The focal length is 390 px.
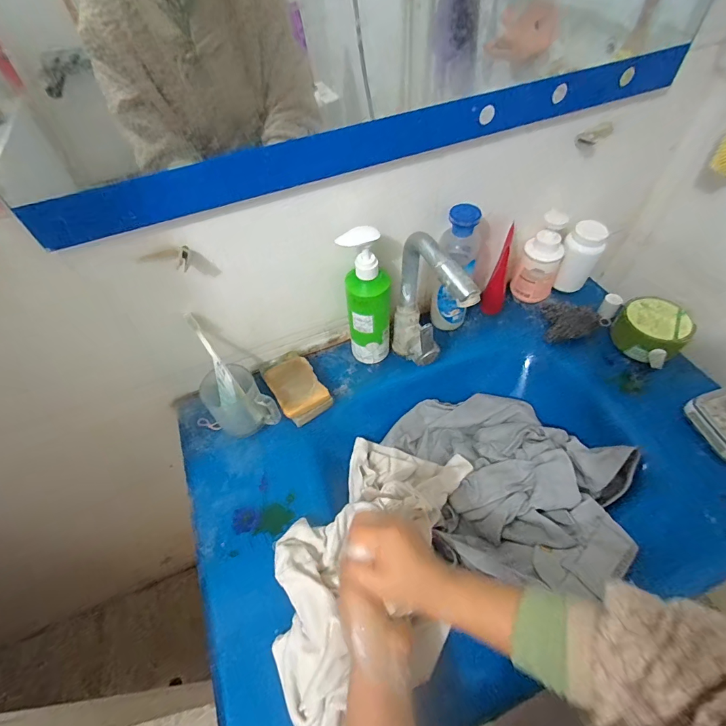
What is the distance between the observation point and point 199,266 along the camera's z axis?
46.9cm

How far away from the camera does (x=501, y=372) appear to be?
0.683m

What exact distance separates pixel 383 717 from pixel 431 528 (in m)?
0.250

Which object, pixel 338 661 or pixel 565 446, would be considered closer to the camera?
pixel 338 661

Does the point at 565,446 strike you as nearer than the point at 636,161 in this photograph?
Yes

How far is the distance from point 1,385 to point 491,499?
806 mm

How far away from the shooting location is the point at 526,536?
0.510 meters

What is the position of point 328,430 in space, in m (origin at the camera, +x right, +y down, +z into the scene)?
(-0.054, 0.107, 0.615)

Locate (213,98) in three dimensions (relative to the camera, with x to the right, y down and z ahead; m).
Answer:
(-0.315, -0.558, 0.818)

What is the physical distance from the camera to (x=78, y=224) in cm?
40.7

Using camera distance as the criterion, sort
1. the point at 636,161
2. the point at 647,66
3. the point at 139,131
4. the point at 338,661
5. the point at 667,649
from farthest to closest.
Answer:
the point at 139,131, the point at 636,161, the point at 647,66, the point at 338,661, the point at 667,649

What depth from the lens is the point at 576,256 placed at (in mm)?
658

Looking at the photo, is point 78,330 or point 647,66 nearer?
point 647,66

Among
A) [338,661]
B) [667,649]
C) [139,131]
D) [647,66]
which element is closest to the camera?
[667,649]

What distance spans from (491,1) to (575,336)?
0.766 metres

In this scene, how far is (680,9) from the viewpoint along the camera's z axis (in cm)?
55.6

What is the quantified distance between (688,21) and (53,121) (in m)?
2.080

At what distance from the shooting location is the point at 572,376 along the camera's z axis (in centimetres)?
63.8

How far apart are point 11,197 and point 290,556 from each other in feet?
5.334

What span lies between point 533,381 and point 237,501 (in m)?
0.508

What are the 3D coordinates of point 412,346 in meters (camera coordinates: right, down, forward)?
(0.077, -0.026, 0.607)

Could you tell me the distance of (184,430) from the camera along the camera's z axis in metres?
0.597

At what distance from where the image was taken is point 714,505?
19.41 inches
